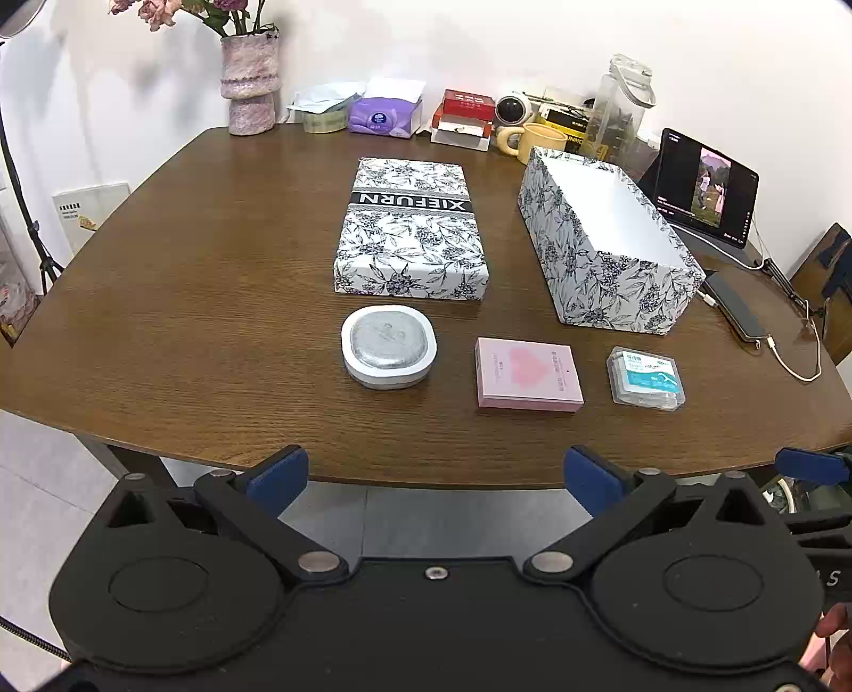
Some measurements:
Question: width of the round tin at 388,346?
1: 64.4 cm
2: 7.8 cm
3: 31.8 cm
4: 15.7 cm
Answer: 2: 7.8 cm

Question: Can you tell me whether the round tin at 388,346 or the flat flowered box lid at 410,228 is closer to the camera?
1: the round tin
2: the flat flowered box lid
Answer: 1: the round tin

